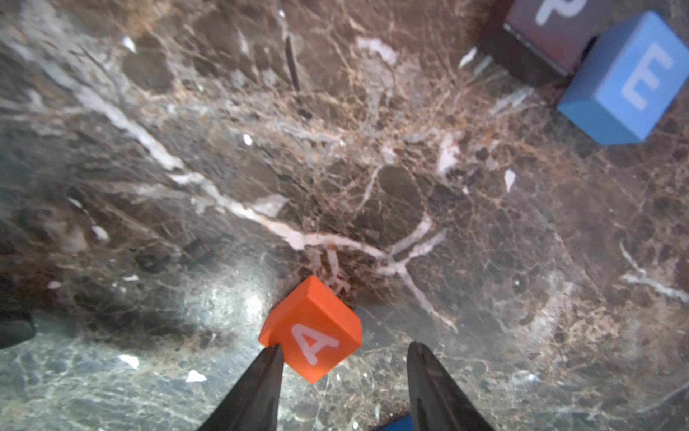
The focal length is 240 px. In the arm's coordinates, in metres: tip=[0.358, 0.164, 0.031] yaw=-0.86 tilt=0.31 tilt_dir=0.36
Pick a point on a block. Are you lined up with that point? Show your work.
Block: pixel (311, 328)
Spot straight below the gripper: (342, 355)
Gap right in the image ~ -0.012 m
Gap up in the image ~ 0.012 m
Image right, in the arm's axes = (cos(yaw), sin(yaw)) = (cos(-0.86), sin(-0.86)) = (0.652, -0.758)
Image up, in the arm's axes = (-sin(yaw), cos(yaw)) = (0.758, 0.652)
Move = gap right * image right + gap up * image up = -0.012 * (0.652, -0.758) + 0.012 * (0.758, 0.652) = (0.001, 0.017) m
New position = tip + move = (0.358, 0.164) + (0.001, 0.017) = (0.359, 0.181) m
Distance to move = sqrt(0.001**2 + 0.017**2) = 0.017 m
Lined up (within 0.02 m)? 0.017 < 0.02, so yes
